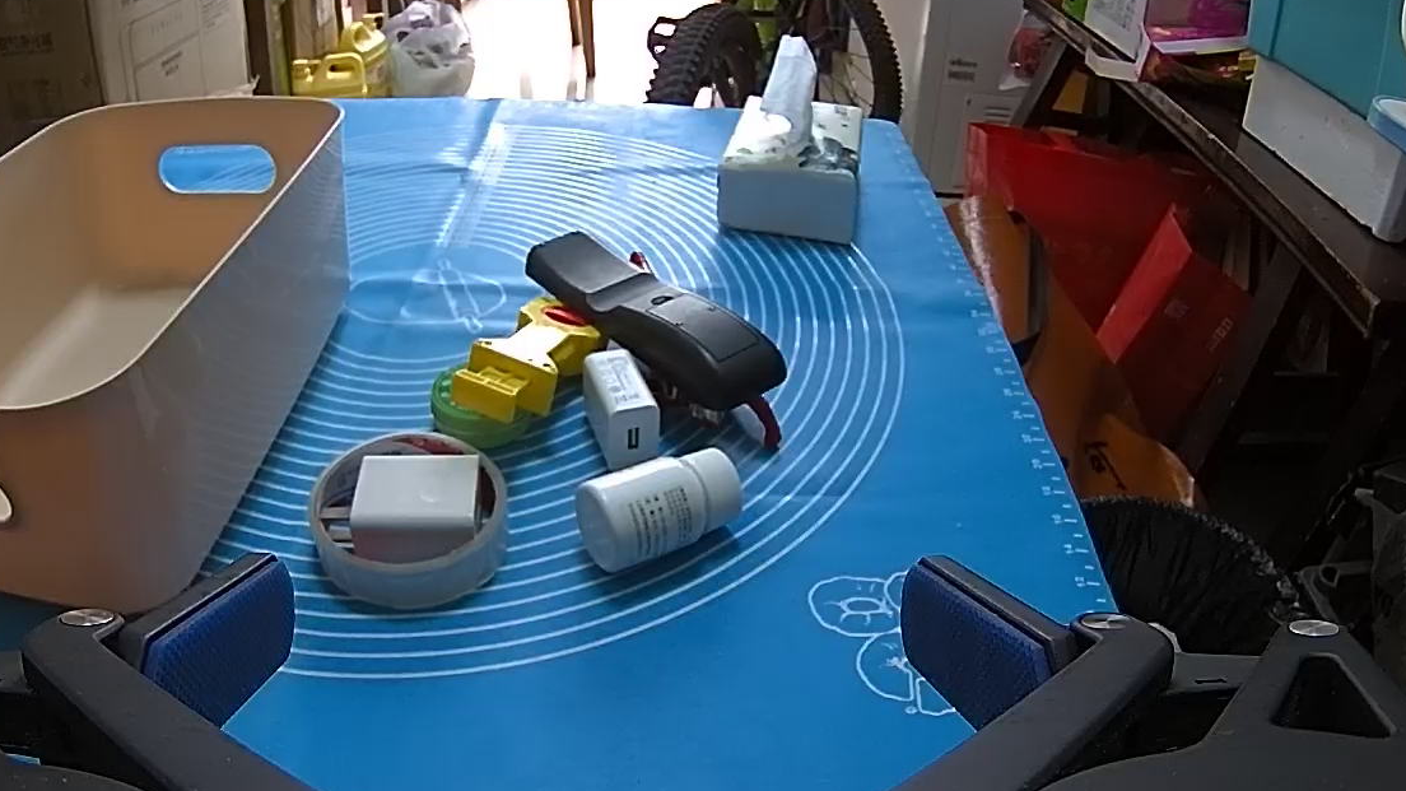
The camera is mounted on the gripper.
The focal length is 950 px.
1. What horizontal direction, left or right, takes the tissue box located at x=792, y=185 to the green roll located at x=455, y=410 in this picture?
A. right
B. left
B
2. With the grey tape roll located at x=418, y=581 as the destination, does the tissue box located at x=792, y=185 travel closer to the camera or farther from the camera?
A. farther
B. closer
B
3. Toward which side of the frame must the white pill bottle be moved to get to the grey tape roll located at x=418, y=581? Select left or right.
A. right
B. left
B
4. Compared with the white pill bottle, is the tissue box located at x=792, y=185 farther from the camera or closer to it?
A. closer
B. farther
B
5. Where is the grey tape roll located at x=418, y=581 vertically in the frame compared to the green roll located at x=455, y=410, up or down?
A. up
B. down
B
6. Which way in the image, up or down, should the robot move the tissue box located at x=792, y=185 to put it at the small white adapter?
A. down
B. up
A
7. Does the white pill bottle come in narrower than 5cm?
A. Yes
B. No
A
